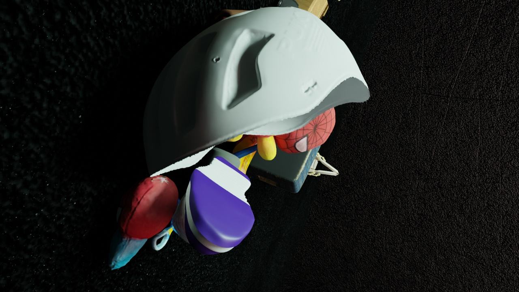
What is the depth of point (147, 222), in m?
0.43
